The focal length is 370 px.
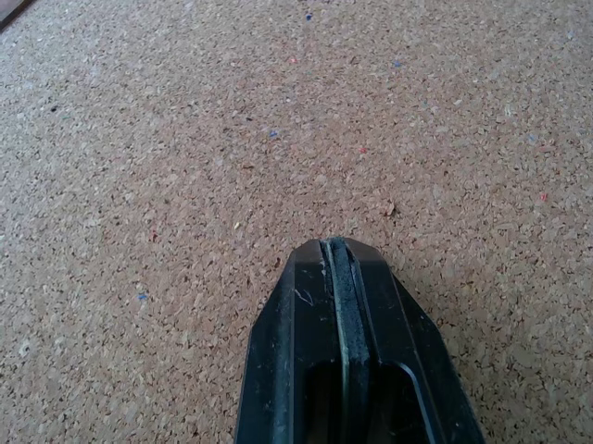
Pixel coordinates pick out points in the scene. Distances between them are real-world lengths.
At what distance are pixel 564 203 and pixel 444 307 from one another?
5.0 centimetres

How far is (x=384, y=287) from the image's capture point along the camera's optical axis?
7.2 centimetres

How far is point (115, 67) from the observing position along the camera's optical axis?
0.15 metres

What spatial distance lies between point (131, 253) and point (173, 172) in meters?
0.03

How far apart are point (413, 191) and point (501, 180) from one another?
0.03m

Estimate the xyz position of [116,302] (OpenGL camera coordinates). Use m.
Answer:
(-0.053, -0.023, -0.106)

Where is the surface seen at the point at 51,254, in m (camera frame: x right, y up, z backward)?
(-0.078, -0.010, -0.115)

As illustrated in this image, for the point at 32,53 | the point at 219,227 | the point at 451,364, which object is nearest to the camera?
the point at 451,364

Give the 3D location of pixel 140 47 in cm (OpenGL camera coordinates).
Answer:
(-6.6, 7.4, -15.2)

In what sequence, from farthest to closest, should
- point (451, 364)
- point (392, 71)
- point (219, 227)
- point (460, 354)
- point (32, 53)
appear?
1. point (32, 53)
2. point (392, 71)
3. point (219, 227)
4. point (460, 354)
5. point (451, 364)

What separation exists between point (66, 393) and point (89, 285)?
0.098 ft

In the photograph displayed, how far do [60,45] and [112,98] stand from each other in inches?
1.78

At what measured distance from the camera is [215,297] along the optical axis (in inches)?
4.11

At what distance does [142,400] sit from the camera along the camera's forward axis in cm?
9.5

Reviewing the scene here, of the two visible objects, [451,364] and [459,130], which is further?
[459,130]

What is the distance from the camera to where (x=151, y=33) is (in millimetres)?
155

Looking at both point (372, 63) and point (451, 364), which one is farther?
point (372, 63)

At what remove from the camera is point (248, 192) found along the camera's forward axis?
11.8 centimetres

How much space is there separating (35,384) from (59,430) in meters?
0.01

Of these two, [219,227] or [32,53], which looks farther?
[32,53]

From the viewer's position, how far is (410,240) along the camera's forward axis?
0.11 metres

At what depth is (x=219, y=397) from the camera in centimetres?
9.3

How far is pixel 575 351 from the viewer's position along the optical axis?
9.0 cm
